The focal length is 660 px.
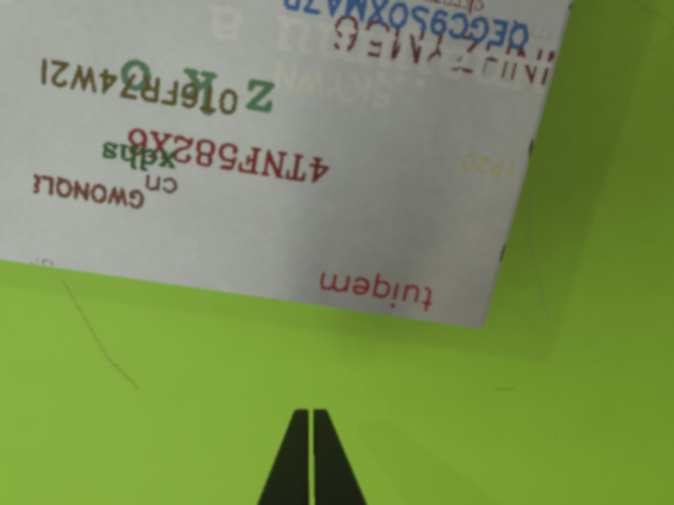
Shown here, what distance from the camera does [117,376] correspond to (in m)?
0.157

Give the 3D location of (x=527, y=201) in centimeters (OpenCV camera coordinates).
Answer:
(4.3, -1.2, 15.0)

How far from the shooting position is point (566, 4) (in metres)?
0.105

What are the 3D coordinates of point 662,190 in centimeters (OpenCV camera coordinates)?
(7.3, -1.4, 15.2)

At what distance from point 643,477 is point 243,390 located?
0.352ft

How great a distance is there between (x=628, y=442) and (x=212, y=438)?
106 millimetres

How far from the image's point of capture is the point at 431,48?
0.106 meters

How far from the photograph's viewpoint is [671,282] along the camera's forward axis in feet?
0.523

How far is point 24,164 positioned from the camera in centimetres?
10.6

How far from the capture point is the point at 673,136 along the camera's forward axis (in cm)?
14.8

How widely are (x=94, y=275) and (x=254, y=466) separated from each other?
0.208ft

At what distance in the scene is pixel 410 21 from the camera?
104 millimetres

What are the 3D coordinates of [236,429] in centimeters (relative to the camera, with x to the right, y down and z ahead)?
(-2.5, 4.5, 16.4)

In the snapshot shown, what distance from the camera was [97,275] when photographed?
0.487 ft

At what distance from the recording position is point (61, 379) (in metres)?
0.156

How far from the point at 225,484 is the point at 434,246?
93 mm

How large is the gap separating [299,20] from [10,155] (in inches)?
2.06

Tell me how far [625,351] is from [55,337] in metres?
0.138
